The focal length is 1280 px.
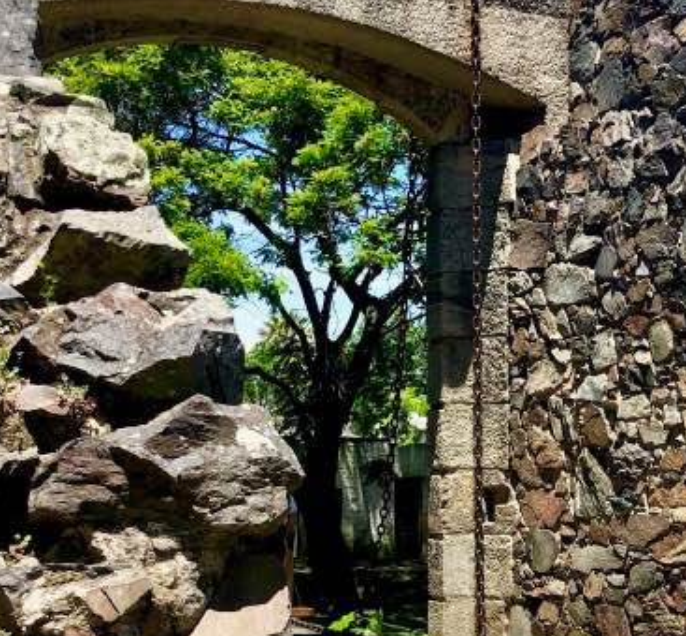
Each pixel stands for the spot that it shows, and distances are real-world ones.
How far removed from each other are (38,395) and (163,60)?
36.2 ft

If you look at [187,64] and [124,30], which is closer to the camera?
[124,30]

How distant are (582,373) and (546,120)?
1.75 metres

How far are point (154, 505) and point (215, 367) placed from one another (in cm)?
41

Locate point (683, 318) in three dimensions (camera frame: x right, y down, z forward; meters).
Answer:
(1.94, 0.01, 7.14)

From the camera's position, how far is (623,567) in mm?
7497

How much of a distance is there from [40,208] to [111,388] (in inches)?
28.1

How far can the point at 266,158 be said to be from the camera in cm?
1370

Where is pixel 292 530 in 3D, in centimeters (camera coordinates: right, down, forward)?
(-13, 55, 335)

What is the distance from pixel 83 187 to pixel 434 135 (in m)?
5.50

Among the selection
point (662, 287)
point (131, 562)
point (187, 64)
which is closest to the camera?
point (131, 562)

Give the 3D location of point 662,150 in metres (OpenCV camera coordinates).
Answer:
(1.89, -0.99, 7.40)

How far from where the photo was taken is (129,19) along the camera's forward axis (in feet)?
26.7

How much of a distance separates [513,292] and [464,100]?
4.55 ft

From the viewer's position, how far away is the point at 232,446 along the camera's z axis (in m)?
3.16

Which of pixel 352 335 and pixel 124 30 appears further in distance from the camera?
pixel 352 335

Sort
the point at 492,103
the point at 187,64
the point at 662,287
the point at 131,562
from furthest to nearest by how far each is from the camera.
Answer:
the point at 187,64
the point at 492,103
the point at 662,287
the point at 131,562

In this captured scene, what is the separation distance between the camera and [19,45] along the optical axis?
4.30 meters

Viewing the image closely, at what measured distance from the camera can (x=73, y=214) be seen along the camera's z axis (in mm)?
3519

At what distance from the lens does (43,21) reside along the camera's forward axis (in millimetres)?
7808

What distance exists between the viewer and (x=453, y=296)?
8.76 m

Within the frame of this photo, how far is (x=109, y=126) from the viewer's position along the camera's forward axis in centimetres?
387

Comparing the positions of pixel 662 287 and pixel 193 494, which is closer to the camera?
pixel 193 494
